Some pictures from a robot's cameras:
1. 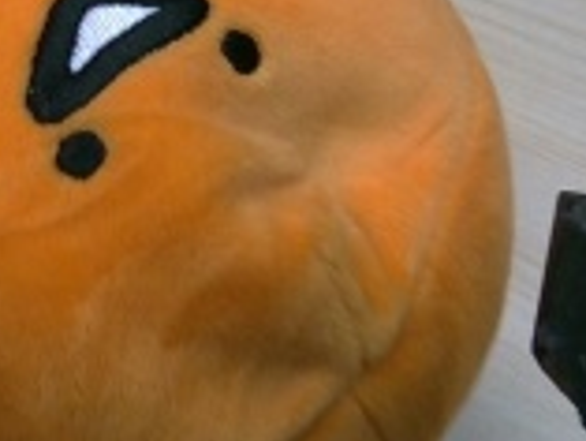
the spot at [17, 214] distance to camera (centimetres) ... 9.1
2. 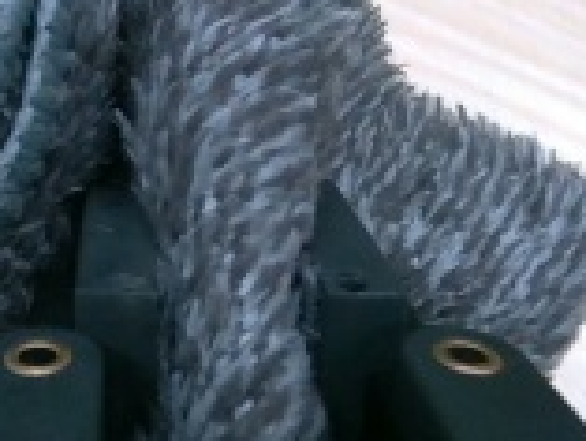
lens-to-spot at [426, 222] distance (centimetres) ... 10.7
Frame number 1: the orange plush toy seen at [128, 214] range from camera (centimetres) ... 9.1
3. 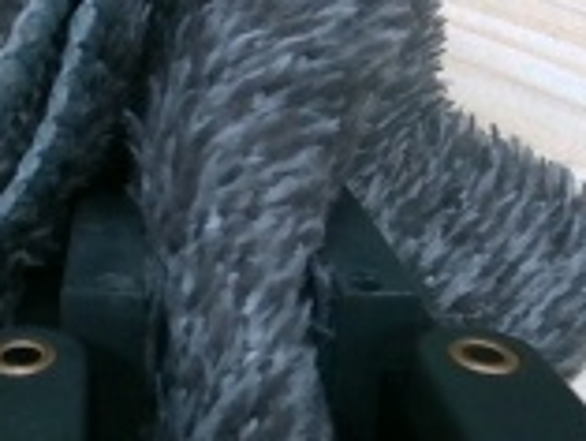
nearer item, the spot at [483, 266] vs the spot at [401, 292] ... spot at [401, 292]
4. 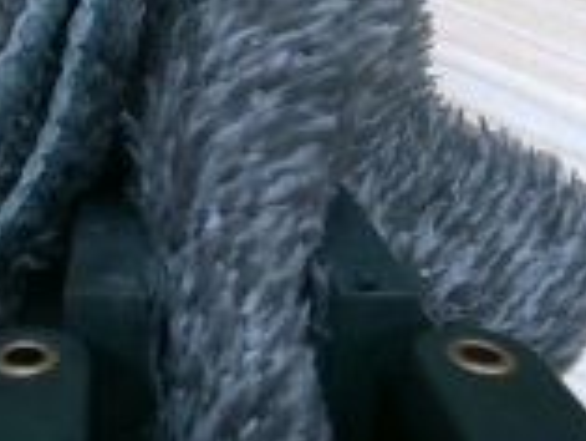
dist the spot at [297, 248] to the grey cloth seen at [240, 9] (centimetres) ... 2.5
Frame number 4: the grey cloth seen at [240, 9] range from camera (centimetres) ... 8.2
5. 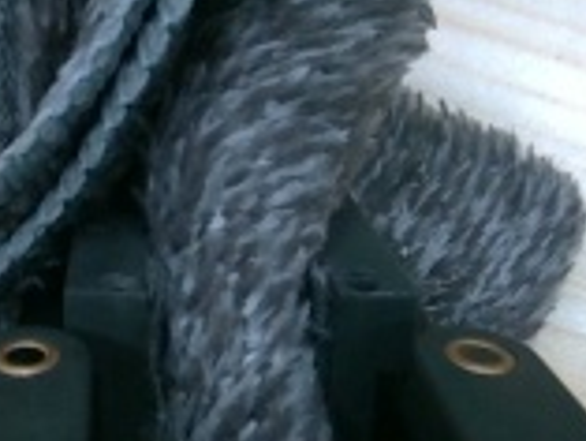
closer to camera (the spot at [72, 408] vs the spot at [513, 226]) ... spot at [72, 408]
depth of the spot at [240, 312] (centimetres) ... 7.6
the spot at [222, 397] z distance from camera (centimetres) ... 7.4
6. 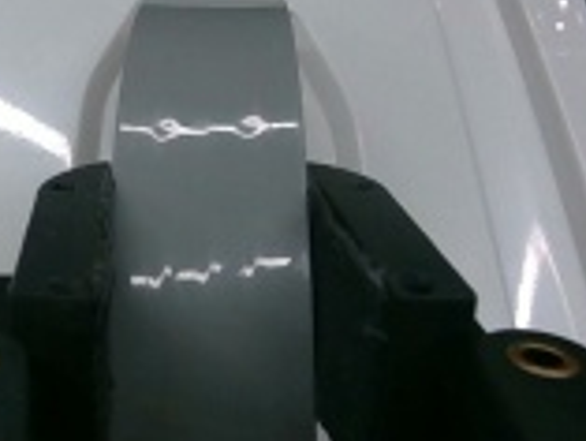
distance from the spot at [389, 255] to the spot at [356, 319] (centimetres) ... 0.7
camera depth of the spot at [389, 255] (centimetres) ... 8.5
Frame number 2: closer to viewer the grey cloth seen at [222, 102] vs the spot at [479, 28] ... grey cloth seen at [222, 102]
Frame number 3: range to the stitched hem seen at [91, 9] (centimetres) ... 7.7
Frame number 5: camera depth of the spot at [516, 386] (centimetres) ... 7.2
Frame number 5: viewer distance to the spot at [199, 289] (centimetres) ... 7.6
